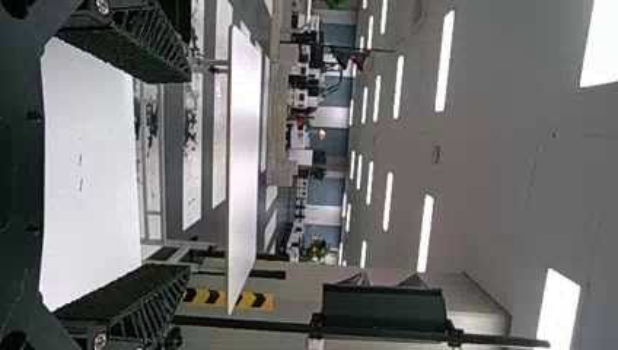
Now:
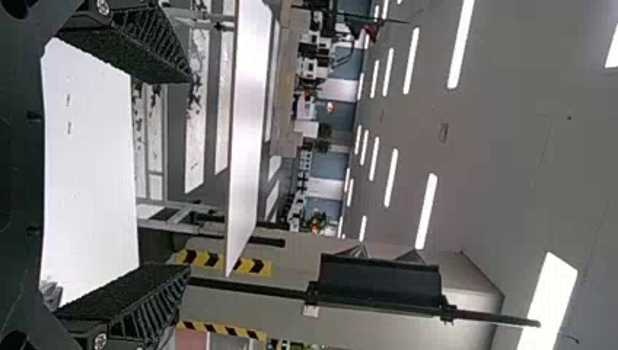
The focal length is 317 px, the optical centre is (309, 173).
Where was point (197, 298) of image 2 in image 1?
[200, 338]
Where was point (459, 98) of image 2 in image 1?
[448, 120]
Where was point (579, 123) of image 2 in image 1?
[563, 140]
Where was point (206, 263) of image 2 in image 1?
[206, 301]
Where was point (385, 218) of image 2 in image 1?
[385, 241]
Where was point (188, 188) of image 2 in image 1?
[186, 225]
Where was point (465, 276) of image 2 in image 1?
[470, 297]
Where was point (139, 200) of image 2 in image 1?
[138, 241]
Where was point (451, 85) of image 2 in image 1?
[438, 108]
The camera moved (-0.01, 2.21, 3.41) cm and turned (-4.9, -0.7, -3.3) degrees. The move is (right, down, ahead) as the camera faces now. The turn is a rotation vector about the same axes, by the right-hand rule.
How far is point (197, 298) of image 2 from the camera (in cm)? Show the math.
Same point in image 1: (200, 338)
Lens distortion: small
Without the rotation = (200, 338) rotated by (4.9, 0.7, 3.3) degrees = (200, 298)
Disparity in x = 200 - 197 = 3 px, too small to triangulate
Depth by eye ≈ 267.0 cm
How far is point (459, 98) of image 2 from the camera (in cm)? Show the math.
Same point in image 1: (448, 120)
Lens distortion: small
Without the rotation = (448, 120) rotated by (4.9, 0.7, 3.3) degrees = (459, 100)
Disparity in y = 100 - 98 = 2 px, too small to triangulate
Depth by eye ≈ 384.8 cm
